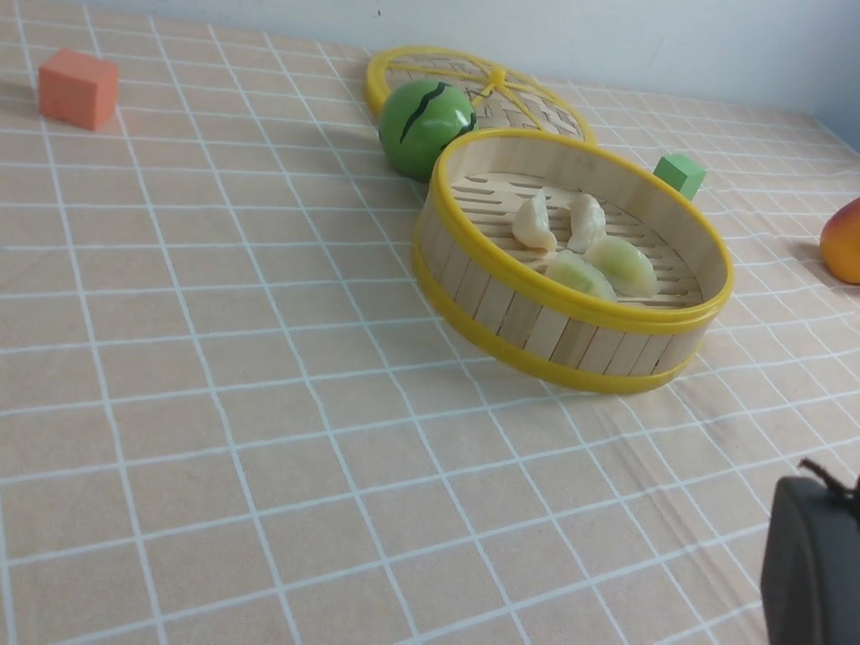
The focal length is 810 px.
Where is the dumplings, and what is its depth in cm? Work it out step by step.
Pixel: (532, 224)
Endpoints: (525, 200), (537, 249)
Span in pixels = sqrt((537 - 525)^2 + (249 - 200)^2) = 50 px
Physical span ≈ 3.8 cm
Distance from the camera = focal length * physical span / span in pixels = 810 * 3.8 / 50 = 61.6 cm
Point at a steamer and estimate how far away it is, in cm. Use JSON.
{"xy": [520, 280], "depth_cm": 48.7}
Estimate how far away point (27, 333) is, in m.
0.41
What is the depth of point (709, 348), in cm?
64.9
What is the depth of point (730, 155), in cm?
97.4
